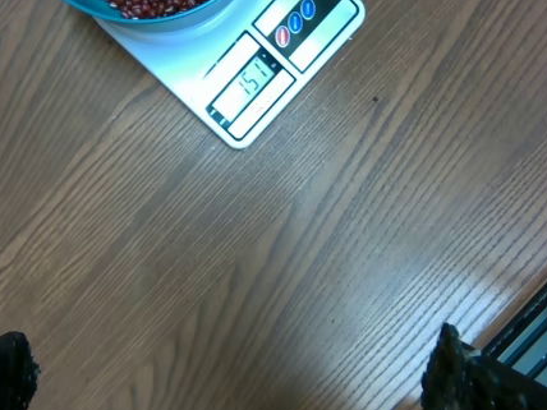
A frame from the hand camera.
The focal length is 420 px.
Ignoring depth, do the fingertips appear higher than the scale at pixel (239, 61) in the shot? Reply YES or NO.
NO.
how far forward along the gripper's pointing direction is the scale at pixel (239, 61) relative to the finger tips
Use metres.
Approx. 0.274 metres.
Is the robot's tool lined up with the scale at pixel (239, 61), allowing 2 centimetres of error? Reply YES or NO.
NO
